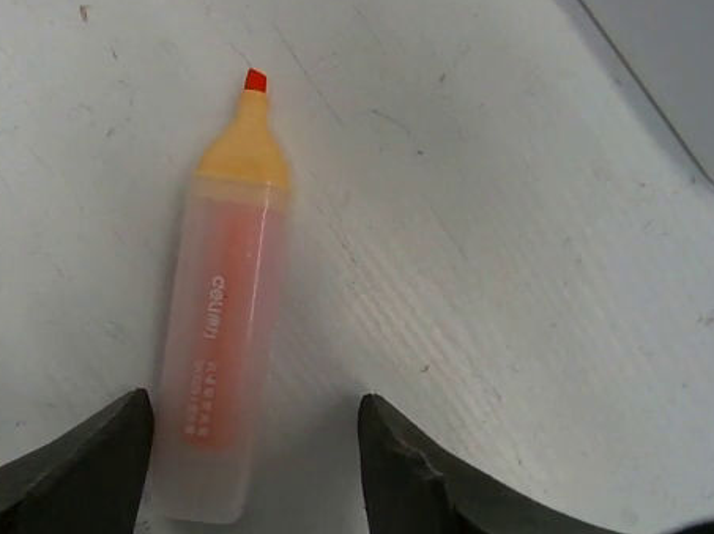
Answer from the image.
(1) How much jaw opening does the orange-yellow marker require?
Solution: A gripper closing on the orange-yellow marker needs an opening of about 24 mm.
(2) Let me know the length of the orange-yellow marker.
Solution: At its longest, the orange-yellow marker measures roughly 105 mm.
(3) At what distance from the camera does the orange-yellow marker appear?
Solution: From the viewpoint of this photo, the orange-yellow marker is 136 mm away.
